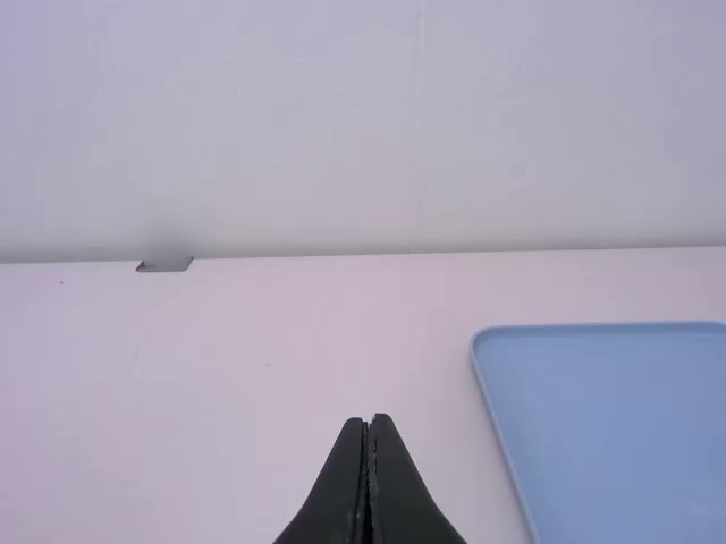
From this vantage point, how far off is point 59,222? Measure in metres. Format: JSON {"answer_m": 0.579}
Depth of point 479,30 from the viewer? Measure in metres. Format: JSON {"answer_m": 0.480}
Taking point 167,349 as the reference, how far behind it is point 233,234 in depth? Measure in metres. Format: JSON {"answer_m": 0.170}
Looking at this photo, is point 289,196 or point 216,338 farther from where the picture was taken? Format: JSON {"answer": "point 289,196"}
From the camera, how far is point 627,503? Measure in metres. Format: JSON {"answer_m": 0.279}
